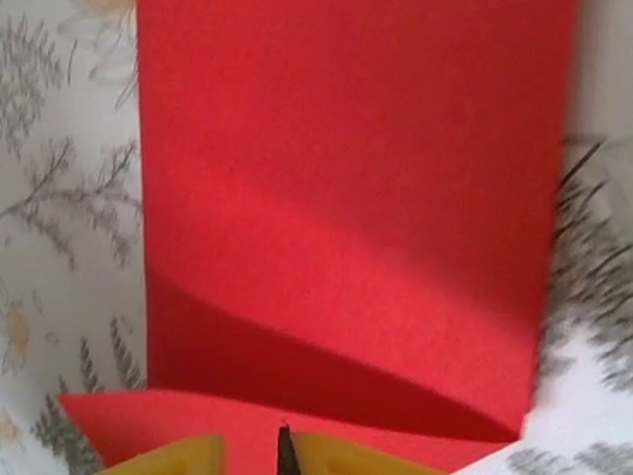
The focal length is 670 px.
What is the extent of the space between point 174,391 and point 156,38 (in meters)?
0.087

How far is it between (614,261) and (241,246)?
7.4cm

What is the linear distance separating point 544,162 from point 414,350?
0.042m

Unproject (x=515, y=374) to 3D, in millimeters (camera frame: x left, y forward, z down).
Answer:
(-34, 119, 23)

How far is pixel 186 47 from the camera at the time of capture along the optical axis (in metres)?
0.143

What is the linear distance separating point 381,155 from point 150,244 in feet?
0.220

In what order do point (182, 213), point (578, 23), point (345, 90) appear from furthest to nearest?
point (182, 213), point (345, 90), point (578, 23)

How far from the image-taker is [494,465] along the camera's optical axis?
12.8 cm

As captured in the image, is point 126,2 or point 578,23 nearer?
point 578,23

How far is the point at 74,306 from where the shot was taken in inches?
7.57

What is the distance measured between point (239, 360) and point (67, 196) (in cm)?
7.2

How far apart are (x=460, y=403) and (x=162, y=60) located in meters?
0.095

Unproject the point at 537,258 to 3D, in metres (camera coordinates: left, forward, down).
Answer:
(-0.036, 0.113, 0.003)

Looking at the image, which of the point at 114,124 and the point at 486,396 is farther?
the point at 114,124

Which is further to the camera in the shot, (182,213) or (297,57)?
(182,213)

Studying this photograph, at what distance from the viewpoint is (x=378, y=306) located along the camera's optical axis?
0.431 ft

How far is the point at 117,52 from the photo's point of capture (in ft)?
0.526

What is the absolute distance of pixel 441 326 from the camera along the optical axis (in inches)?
4.92

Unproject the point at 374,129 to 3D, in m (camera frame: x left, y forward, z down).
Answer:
(-0.010, 0.123, -0.020)

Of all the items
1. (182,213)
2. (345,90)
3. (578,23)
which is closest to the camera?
(578,23)

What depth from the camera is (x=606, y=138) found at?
105 mm

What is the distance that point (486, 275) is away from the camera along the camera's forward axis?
0.389 feet

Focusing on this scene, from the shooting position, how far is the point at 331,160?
0.130 metres
